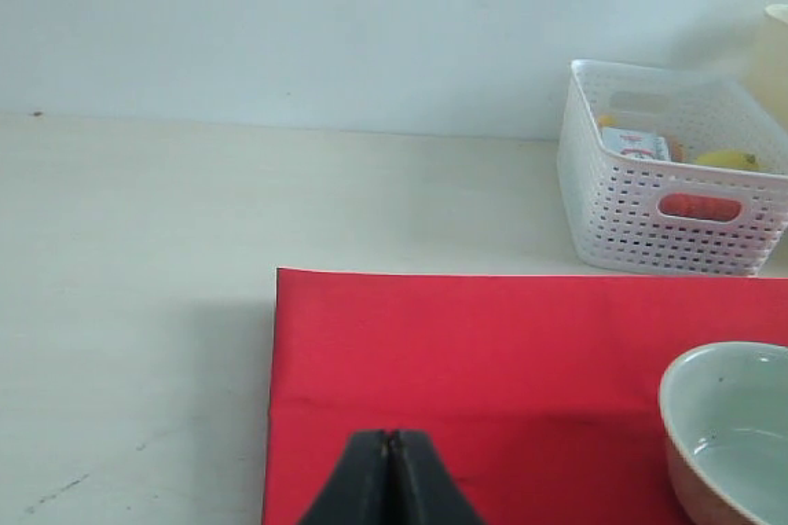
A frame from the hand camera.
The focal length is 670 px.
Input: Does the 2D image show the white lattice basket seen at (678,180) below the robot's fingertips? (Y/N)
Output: N
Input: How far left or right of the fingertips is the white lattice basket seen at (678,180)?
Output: 18.8 cm to the right
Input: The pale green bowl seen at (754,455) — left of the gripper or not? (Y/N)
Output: N
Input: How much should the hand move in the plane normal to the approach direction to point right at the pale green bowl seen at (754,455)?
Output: 18.2 cm to the right, 12.1 cm down
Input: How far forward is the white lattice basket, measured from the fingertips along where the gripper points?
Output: approx. 34.1 cm
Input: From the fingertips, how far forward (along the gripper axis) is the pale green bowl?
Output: approx. 19.2 cm
